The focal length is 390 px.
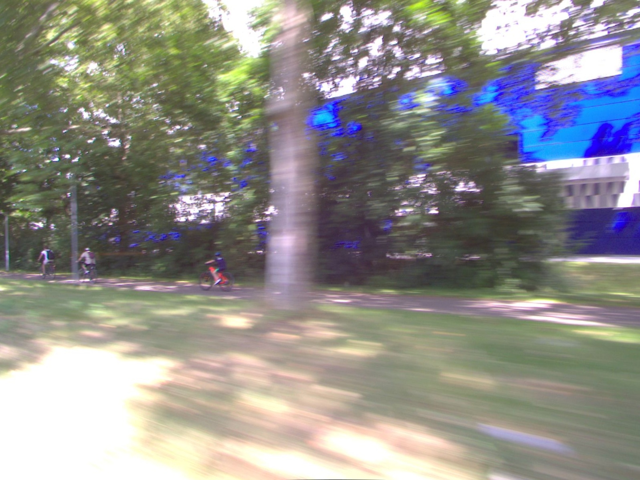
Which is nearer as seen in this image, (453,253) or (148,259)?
(453,253)

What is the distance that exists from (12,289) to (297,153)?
11.9 metres

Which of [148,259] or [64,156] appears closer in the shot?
[64,156]

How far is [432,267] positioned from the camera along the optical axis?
15666 millimetres

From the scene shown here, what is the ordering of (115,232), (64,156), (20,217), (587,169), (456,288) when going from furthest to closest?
(20,217), (115,232), (587,169), (456,288), (64,156)

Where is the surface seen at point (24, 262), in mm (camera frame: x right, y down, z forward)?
(-24455, 1800, 33399)

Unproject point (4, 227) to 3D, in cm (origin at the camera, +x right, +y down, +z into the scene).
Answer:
(-3050, -115, 3920)

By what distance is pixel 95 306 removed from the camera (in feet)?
27.3

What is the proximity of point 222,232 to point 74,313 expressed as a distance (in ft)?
40.1

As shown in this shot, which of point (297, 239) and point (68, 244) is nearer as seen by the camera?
point (297, 239)

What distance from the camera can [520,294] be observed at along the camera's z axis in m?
13.1

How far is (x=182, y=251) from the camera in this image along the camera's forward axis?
72.9 ft

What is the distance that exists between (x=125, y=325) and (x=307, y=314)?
9.48ft

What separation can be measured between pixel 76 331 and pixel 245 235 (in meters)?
14.9

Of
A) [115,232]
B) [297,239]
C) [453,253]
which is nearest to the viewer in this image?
[297,239]

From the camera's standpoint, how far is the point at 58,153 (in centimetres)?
1076

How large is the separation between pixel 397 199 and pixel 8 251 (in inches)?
1612

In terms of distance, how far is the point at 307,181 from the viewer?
255 inches

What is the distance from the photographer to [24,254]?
34.7 metres

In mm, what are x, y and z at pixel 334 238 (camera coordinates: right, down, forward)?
(624, -75, 16989)

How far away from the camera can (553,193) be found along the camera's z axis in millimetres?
15257

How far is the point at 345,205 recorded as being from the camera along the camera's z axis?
48.1 ft

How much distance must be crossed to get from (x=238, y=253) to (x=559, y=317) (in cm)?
1516
